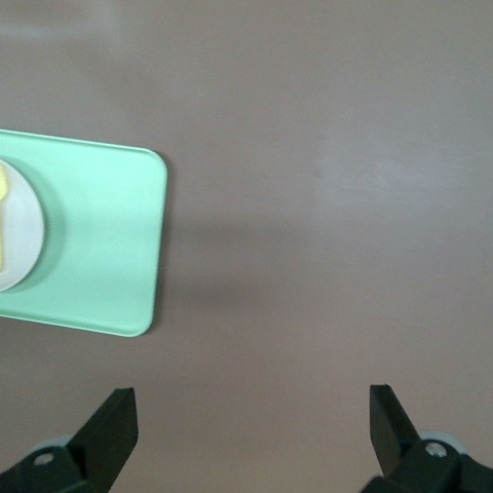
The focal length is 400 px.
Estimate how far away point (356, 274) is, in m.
0.544
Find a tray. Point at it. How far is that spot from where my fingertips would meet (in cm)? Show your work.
Where the fingertips would meet: at (253, 392), depth ≈ 16.4 cm
Tray: at (104, 236), depth ≈ 55.9 cm
Ahead = object depth - fingertip depth = 55.9 - 16.4 = 39.5 cm
Right of the fingertips ≈ -23.7 cm
Down from the fingertips ≈ -7.6 cm
Total distance = √(ahead² + right² + down²) = √(39.5² + (-23.7)² + (-7.6)²) = 46.7 cm
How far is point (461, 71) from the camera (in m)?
0.503
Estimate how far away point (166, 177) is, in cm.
54.3
